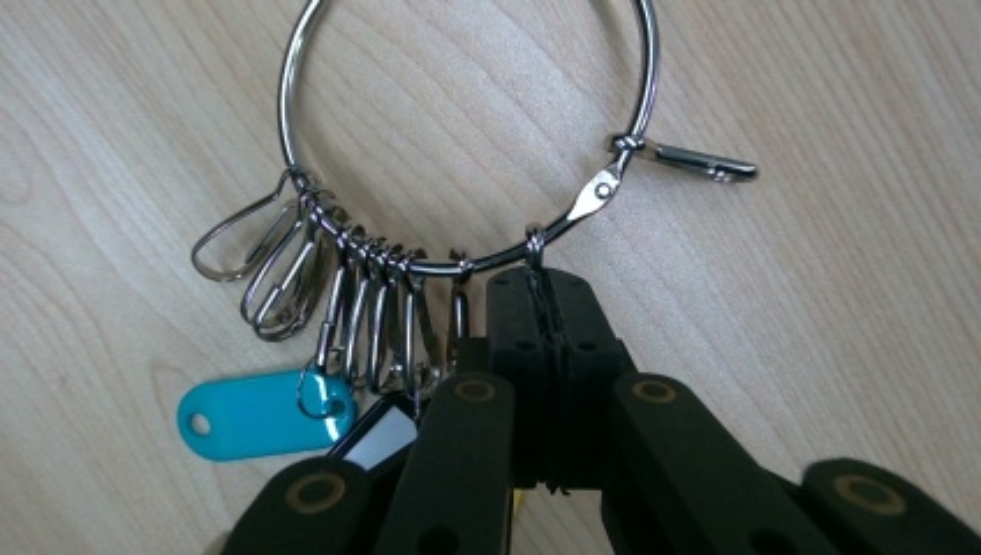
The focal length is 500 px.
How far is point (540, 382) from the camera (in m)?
0.08
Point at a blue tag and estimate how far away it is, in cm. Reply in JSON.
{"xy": [244, 422], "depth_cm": 12.7}
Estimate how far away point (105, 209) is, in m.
0.13
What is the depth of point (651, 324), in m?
0.13
